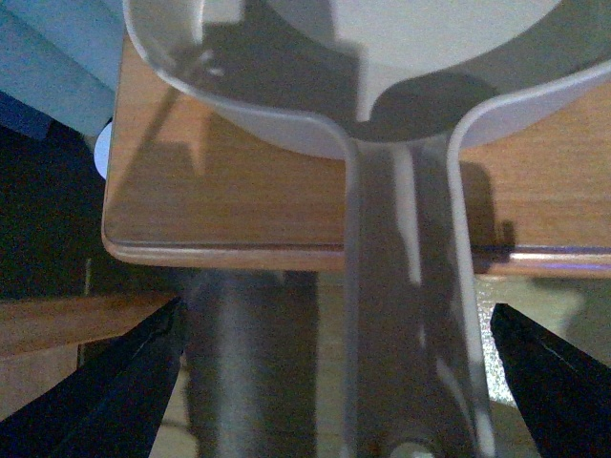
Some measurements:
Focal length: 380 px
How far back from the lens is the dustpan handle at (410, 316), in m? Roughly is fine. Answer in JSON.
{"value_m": 0.10}
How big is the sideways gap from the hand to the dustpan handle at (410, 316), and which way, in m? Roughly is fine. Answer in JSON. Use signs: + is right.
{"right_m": 0.02}
